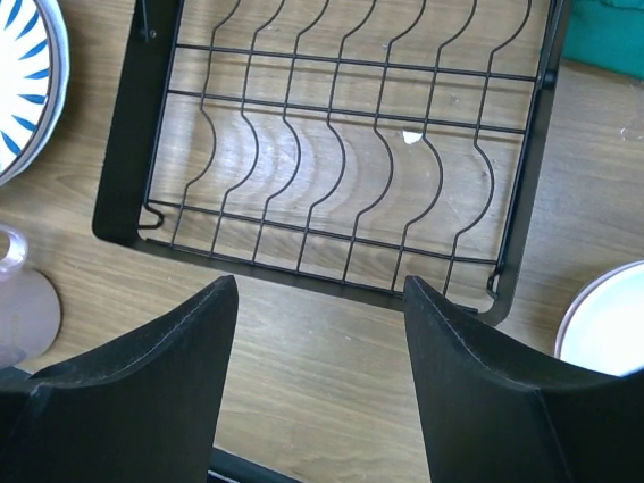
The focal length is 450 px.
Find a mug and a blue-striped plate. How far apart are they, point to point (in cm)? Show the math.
Mug: pixel (14, 301), depth ≈ 36.1 cm
Blue-striped plate: pixel (9, 42), depth ≈ 37.5 cm
Offset across the image ≈ 21.8 cm
Depth offset = 37.5 - 36.1 = 1.4 cm
Total distance = sqrt(offset across the image^2 + depth offset^2) = sqrt(21.8^2 + 1.4^2) = 21.8 cm
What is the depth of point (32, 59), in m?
0.367
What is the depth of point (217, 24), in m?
0.374
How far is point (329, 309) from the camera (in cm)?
35.0
